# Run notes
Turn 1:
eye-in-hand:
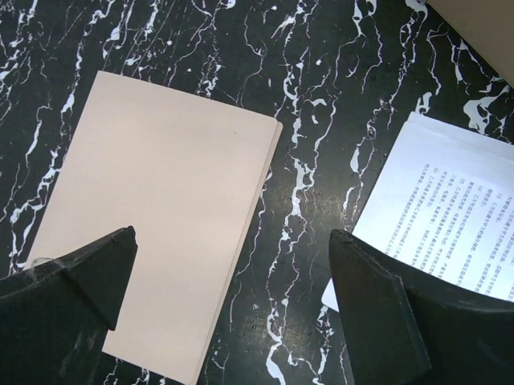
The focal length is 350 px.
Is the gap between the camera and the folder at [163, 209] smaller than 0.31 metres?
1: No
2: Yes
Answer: 1: No
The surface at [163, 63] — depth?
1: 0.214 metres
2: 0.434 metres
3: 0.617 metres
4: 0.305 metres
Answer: 2: 0.434 metres
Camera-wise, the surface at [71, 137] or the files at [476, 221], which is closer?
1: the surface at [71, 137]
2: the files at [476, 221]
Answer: 2: the files at [476, 221]
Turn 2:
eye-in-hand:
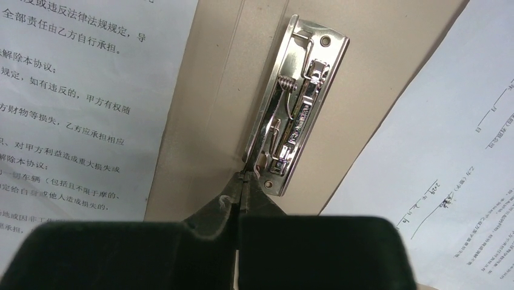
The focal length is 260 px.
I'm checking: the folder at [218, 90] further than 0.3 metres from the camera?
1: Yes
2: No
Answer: 2: No
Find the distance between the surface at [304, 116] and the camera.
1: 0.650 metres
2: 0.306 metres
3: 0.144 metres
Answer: 3: 0.144 metres
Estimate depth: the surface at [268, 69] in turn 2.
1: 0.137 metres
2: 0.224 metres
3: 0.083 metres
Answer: 1: 0.137 metres
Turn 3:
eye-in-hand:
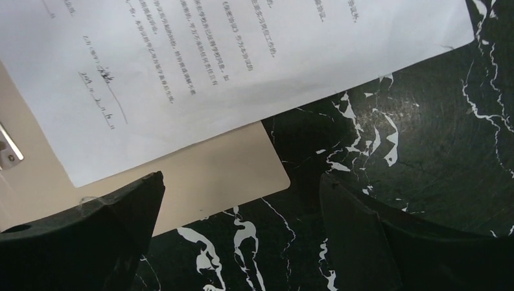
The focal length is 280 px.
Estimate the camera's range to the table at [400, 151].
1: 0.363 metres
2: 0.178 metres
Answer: 2: 0.178 metres
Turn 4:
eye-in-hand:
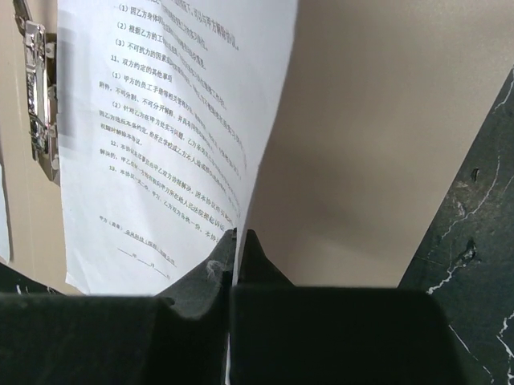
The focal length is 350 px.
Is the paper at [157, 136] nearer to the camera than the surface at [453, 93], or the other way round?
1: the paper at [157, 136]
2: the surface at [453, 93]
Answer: 2: the surface at [453, 93]
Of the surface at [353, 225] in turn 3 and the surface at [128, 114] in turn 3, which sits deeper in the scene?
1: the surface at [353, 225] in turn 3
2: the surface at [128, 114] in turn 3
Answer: 2: the surface at [128, 114] in turn 3
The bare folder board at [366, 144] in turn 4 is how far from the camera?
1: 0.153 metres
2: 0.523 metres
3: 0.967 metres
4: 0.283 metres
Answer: 1: 0.153 metres
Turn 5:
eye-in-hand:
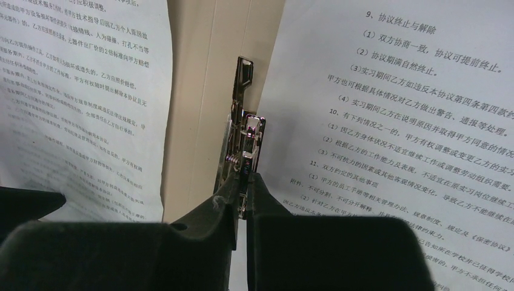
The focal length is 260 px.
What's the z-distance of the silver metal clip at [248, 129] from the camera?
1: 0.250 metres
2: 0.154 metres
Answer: 2: 0.154 metres
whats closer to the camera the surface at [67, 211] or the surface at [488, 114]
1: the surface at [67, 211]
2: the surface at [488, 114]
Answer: 2: the surface at [488, 114]
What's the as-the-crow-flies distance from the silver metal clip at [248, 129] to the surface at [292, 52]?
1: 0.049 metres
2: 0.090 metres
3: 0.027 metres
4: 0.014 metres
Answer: 1: 0.049 metres
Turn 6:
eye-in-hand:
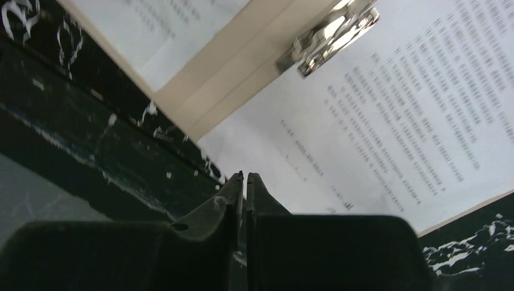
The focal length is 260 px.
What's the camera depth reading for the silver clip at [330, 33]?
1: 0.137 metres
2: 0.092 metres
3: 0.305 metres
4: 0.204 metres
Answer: 4: 0.204 metres
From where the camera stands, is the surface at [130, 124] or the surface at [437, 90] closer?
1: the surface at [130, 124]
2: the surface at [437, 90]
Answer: 2: the surface at [437, 90]
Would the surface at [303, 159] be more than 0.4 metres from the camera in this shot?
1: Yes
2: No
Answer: 2: No
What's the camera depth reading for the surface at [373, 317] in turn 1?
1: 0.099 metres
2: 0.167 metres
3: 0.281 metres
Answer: 1: 0.099 metres
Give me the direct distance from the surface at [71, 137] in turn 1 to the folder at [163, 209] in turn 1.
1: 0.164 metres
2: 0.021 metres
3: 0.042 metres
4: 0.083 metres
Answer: 1: 0.164 metres
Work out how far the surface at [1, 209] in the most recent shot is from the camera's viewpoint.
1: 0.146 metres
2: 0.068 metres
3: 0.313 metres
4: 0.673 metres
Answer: 3: 0.313 metres
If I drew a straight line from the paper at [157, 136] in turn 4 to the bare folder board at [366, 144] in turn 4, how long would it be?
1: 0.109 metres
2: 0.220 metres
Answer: 1: 0.109 metres
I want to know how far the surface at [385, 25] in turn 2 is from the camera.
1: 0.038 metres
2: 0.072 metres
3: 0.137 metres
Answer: 3: 0.137 metres
